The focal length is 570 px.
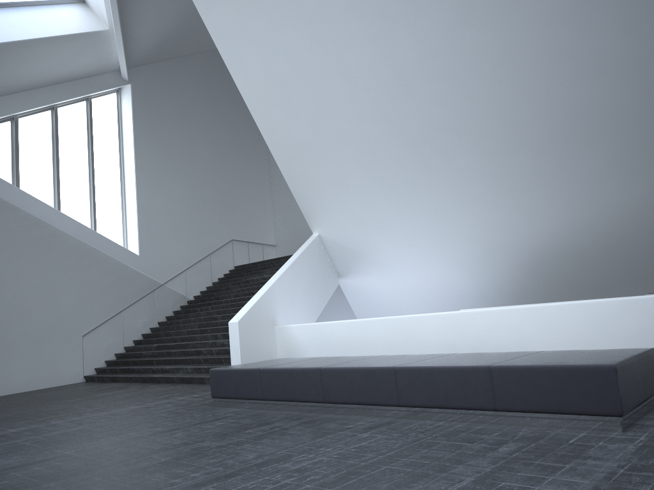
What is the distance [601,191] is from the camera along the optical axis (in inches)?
401

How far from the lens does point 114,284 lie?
1731cm

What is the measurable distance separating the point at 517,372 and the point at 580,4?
5.39 meters

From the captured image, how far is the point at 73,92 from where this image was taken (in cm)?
1691

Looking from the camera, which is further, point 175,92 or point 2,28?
point 175,92

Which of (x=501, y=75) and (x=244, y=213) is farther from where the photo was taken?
(x=244, y=213)

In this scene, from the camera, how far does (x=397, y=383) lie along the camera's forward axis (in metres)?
6.29

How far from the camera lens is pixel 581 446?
4452 mm

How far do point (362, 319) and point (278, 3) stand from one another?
6336mm

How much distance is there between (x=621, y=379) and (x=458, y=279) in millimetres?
10203

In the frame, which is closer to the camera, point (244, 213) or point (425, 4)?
point (425, 4)

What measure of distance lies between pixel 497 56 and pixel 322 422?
6355 mm

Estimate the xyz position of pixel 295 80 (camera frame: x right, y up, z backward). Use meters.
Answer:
(-0.68, 3.53, -12.12)

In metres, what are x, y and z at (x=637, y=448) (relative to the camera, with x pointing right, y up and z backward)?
(2.34, -1.53, -4.26)

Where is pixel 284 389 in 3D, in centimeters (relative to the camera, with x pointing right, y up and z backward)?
(-56, -191, -749)

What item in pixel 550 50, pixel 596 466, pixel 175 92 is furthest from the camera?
pixel 175 92

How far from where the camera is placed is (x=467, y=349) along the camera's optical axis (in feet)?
32.4

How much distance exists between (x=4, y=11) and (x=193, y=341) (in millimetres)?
9418

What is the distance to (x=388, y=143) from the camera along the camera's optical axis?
1216 cm

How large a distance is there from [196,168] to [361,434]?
17563mm

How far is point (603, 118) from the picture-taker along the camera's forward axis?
8987 millimetres

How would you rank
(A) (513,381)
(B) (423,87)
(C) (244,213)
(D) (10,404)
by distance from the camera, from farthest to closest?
(C) (244,213) > (D) (10,404) > (B) (423,87) > (A) (513,381)

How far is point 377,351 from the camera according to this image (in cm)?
1121
